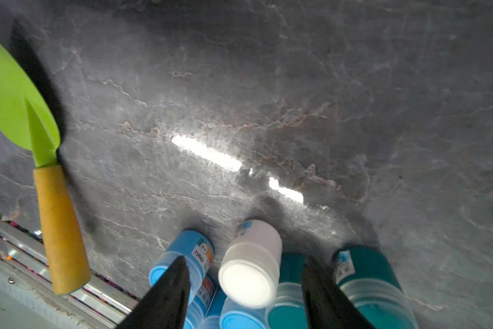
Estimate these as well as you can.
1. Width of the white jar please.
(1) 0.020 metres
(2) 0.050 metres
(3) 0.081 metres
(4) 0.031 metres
4
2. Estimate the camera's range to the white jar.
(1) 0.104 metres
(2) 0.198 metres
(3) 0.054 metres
1
